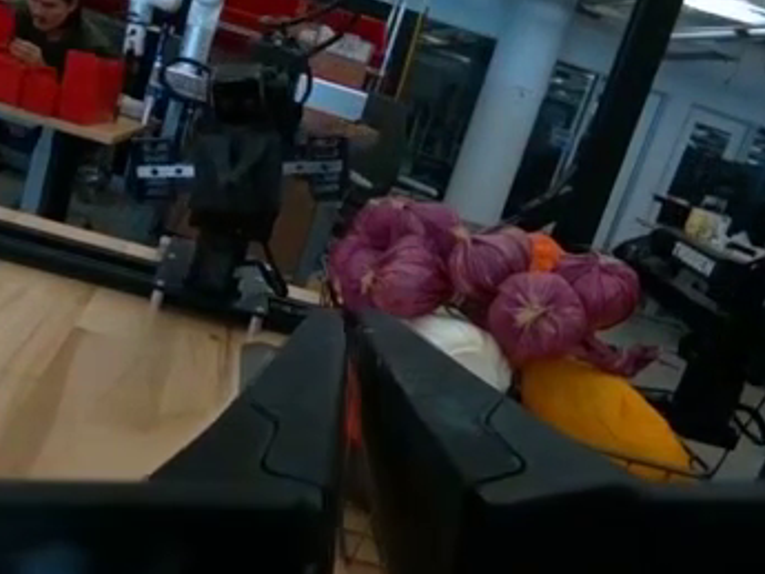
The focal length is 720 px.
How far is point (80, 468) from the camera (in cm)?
45.1
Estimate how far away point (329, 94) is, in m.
2.471
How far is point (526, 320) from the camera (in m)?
0.378
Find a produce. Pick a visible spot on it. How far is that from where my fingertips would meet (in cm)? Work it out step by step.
Where the fingertips would meet: pixel (361, 349), depth ≈ 11.0 cm
Produce: pixel (539, 329), depth ≈ 37.5 cm
Forward = object depth - fingertip depth = 37.5 - 11.0 = 26.5 cm
Right of the fingertips ≈ 11.8 cm
Down from the fingertips ≈ 3.6 cm
Total distance = sqrt(forward^2 + right^2 + down^2) = sqrt(26.5^2 + 11.8^2 + 3.6^2) = 29.2 cm
